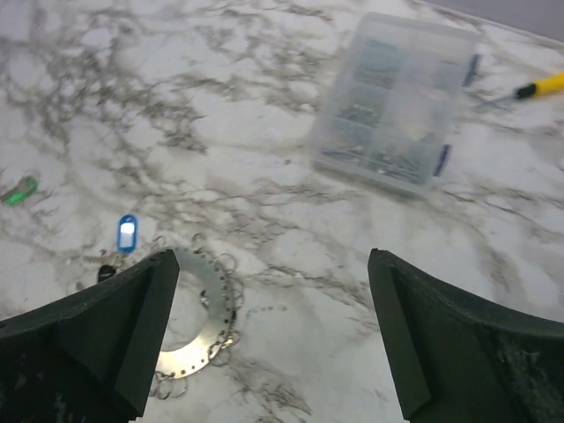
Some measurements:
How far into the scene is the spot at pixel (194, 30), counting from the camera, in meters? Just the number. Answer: 0.503
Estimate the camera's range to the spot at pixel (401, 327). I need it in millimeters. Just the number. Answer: 109
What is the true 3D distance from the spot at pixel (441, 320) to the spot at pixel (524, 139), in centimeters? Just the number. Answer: 38.6
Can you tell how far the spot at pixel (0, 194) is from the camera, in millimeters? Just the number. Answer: 461
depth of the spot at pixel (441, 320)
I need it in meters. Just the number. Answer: 0.080
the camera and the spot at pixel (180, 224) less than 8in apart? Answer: No
